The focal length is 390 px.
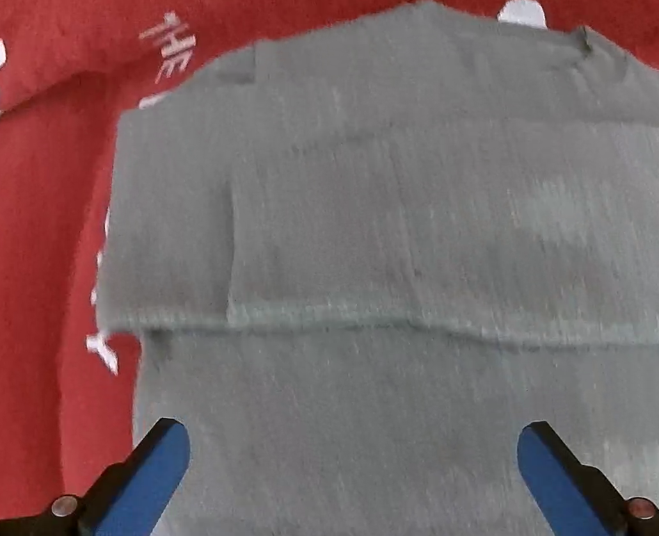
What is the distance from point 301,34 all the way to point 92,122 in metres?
0.181

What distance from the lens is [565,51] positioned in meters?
0.207

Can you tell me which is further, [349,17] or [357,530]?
[349,17]

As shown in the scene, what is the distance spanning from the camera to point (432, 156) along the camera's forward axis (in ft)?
0.544

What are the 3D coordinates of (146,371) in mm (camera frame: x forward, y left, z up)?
(159, 82, -44)

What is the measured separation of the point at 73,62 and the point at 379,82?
0.764 feet

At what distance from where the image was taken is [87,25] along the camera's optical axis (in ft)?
0.666

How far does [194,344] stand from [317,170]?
0.091 metres

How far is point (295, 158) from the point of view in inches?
6.90

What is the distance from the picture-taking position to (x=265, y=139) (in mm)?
185

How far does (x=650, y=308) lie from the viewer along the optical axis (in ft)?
0.440

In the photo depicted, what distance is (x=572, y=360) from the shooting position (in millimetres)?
139

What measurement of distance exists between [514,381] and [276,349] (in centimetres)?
9.7

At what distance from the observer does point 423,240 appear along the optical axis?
6.06 inches

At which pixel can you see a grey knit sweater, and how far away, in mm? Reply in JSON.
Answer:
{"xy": [450, 269], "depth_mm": 150}

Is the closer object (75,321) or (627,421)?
(627,421)

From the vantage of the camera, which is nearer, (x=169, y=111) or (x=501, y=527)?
(x=501, y=527)

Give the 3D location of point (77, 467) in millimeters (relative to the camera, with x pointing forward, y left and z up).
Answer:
(191, 163, -120)
